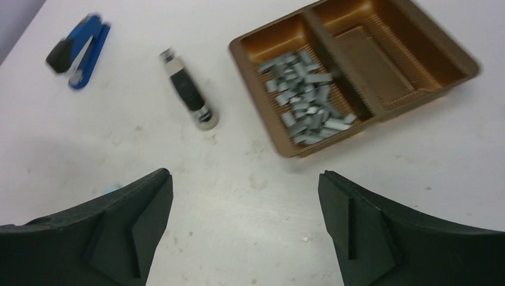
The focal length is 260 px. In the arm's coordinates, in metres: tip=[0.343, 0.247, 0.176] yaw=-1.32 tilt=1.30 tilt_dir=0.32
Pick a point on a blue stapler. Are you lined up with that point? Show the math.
Blue stapler: at (72, 58)
Going straight down, the gripper lands at: (278, 216)
Gap right in the image ≈ -0.336 m
Gap up in the image ≈ 0.265 m
Image right, in the arm's axes = (cos(yaw), sin(yaw)) = (cos(-1.32), sin(-1.32)) = (0.248, -0.969)
Image up, in the arm's axes = (-sin(yaw), cos(yaw)) = (0.969, 0.248)
Move = gap right * image right + gap up * image up = -0.336 * (0.248, -0.969) + 0.265 * (0.969, 0.248) = (0.173, 0.391) m
Goal = tip + move = (0.343, 0.247) + (0.173, 0.391) = (0.516, 0.638) m
Length of the move = sqrt(0.173^2 + 0.391^2) = 0.428 m
Lined up (within 0.02 m)? 0.428 >= 0.02, so no
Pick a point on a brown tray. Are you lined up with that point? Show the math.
Brown tray: at (395, 62)
Going straight down, the gripper lands at: (278, 216)
Gap right in the image ≈ 0.170 m
Gap up in the image ≈ 0.202 m
Image right, in the arm's axes = (cos(yaw), sin(yaw)) = (cos(-1.32), sin(-1.32)) = (0.248, -0.969)
Image up, in the arm's axes = (-sin(yaw), cos(yaw)) = (0.969, 0.248)
Move = gap right * image right + gap up * image up = 0.170 * (0.248, -0.969) + 0.202 * (0.969, 0.248) = (0.238, -0.115) m
Goal = tip + move = (0.343, 0.247) + (0.238, -0.115) = (0.581, 0.132) m
Length of the move = sqrt(0.238^2 + (-0.115)^2) = 0.264 m
Lined up (within 0.02 m)? 0.264 >= 0.02, so no
